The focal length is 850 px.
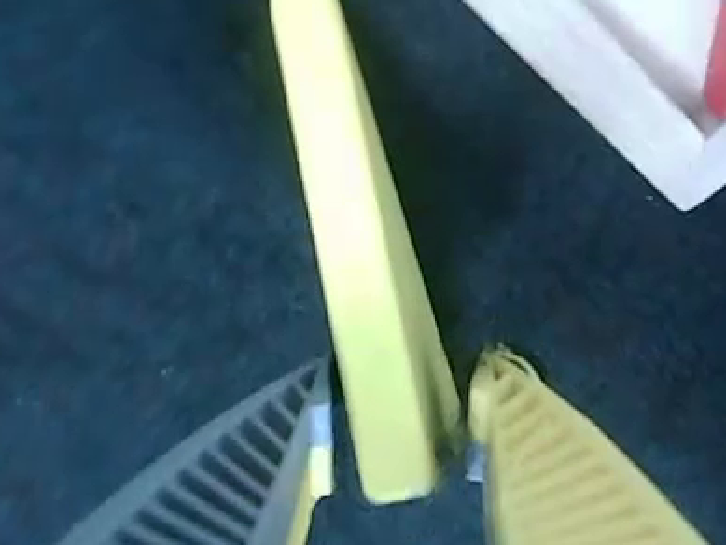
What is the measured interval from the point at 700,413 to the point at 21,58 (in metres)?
0.135

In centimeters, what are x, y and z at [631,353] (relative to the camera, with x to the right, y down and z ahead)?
(4.9, 1.5, 15.3)

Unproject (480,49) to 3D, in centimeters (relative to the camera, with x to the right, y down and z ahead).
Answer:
(1.6, -3.0, 11.5)

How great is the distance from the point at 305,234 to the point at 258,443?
37 mm

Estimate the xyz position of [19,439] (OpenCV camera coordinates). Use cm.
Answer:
(-6.0, 2.9, 15.1)

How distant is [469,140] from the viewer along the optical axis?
12.3cm

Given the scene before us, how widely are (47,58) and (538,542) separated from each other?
0.084m

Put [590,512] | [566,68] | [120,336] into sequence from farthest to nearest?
1. [120,336]
2. [566,68]
3. [590,512]

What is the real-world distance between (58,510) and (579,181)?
113 mm

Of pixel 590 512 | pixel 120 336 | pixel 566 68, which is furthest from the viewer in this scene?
pixel 120 336

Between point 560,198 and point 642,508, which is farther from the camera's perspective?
point 560,198

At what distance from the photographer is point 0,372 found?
0.142 m

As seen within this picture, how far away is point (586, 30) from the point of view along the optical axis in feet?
0.370

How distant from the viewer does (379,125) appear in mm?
120

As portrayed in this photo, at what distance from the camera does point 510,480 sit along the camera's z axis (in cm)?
10.0

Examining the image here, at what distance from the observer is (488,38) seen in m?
0.114

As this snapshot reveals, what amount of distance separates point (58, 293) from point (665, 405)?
11.2cm

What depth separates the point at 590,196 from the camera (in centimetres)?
13.2

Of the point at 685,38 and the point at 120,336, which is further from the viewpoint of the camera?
the point at 120,336

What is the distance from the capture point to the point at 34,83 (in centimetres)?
11.2

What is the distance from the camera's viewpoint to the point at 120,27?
0.354ft

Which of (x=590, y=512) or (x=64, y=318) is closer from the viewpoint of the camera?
(x=590, y=512)

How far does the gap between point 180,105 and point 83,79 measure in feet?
0.041
